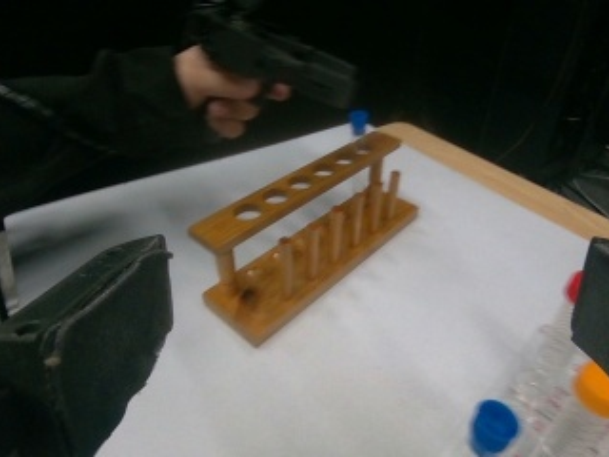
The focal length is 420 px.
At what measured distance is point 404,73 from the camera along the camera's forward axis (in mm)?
1570

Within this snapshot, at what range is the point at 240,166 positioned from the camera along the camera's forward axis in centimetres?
56.3

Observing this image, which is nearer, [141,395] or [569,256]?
[141,395]

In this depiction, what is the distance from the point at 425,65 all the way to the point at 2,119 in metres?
1.52

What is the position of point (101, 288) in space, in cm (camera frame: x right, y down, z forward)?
(-3.2, 0.9, 6.7)

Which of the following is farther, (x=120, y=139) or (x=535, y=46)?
(x=535, y=46)

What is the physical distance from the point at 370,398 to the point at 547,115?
58.10 inches

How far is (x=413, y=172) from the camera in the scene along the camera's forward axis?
21.47 inches

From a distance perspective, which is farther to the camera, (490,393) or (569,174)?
(569,174)

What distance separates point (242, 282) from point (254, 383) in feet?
0.30

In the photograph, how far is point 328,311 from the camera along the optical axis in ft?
1.16

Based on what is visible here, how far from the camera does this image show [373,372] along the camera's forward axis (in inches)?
11.93

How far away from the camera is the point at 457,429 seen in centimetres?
26.6

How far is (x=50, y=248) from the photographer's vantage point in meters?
0.43

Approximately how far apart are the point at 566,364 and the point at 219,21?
321 mm

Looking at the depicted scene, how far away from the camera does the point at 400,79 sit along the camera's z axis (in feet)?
5.15

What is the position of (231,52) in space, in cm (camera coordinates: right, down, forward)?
(-5.5, -13.3, 31.6)

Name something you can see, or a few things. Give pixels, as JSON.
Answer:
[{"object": "rack", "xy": [307, 237]}]
